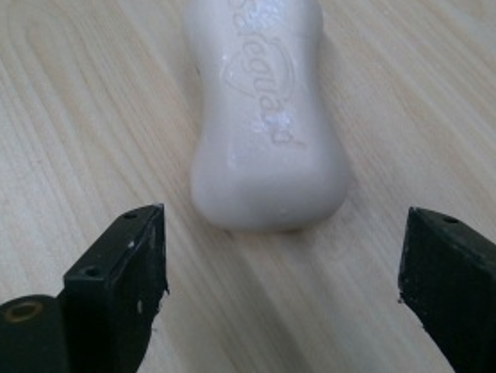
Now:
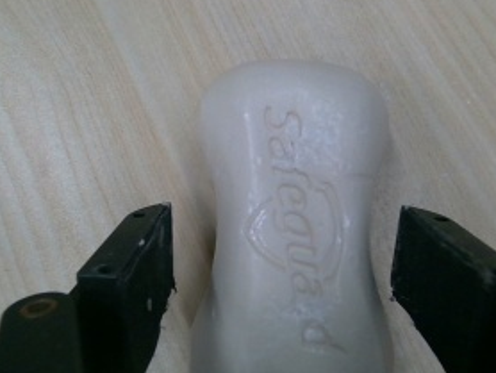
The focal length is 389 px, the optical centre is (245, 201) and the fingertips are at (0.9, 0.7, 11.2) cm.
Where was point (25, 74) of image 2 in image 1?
[46, 24]
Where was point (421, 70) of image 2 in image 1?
out of view
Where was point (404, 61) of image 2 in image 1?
out of view
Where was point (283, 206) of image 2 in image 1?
[248, 56]
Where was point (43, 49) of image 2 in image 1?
[58, 4]
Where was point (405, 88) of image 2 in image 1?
[338, 8]
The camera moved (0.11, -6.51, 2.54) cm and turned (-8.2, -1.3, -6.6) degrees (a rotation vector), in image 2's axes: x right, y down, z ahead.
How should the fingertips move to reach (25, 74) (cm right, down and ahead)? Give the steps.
Same point in image 1: (46, 24)
Lens distortion: small
Corrected for the turn = (46, 24) rotated by (8.2, 1.3, 6.6) degrees = (67, -70)
Parallax in y = -70 - 74 = -144 px
Pixels from centre = -70 - 201 = -271 px
Depth = (focal length * move down - pixels from centre * move ahead) / parallax = (389 * (-6.51) - (-271) * 2.54) / (-144) = (-2532.39 - (-688.34)) / (-144) = -1844.05 / (-144) = 12.8 cm
Right of the camera = (x - centre x) * depth / focal length = (25 - 245) * 12.8 / 389 = -7.2 cm
Down from the camera = (y - centre y) * depth / focal length = (74 - 201) * 12.8 / 389 = -4.2 cm
From the fingertips = (right, down, depth) - fingertips = (-7.2, -4.2, 12.8) - (0.9, 0.7, 11.2) = (-8.1, -4.9, 1.6) cm
Would closing now pinch that exact spot? no
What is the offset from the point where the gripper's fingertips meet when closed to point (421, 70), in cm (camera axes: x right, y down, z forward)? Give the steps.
Same point in image 1: out of view, so can't triangulate
Estimated depth ≈ 13.0 cm
Right of the camera = (x - centre x) * depth / focal length = (421 - 245) * 13.0 / 389 = 5.9 cm
Down from the camera = (y - centre y) * depth / focal length = (70 - 201) * 13.0 / 389 = -4.4 cm
From the fingertips = (right, down, depth) - fingertips = (5.9, -4.4, 13.0) - (0.9, 0.7, 11.2) = (5.0, -5.1, 1.8) cm
Would closing now pinch that exact spot? no
